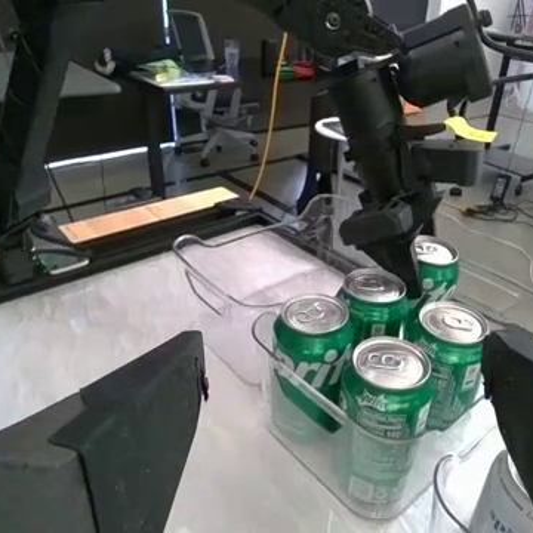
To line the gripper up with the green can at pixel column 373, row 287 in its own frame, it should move 2.1 in to the right and 4.3 in down.
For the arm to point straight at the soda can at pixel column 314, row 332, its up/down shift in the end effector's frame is 4.6 in down.
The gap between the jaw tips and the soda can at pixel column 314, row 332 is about 10.1 in.
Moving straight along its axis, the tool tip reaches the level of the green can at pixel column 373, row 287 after 11.6 in.
